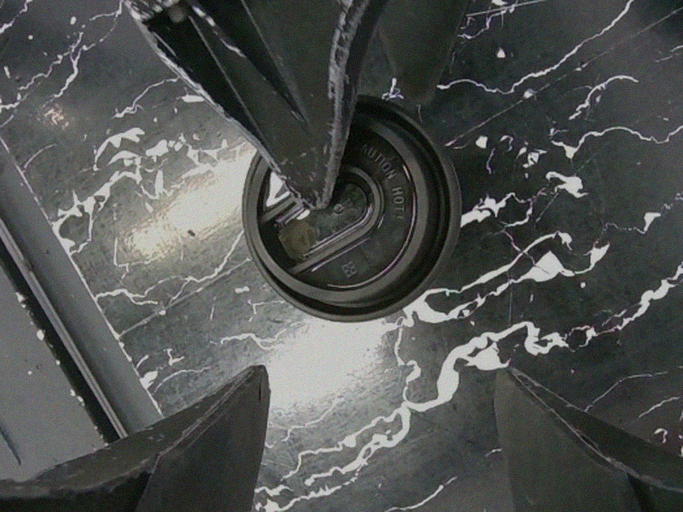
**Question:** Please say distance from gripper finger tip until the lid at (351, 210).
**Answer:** 0.075 m

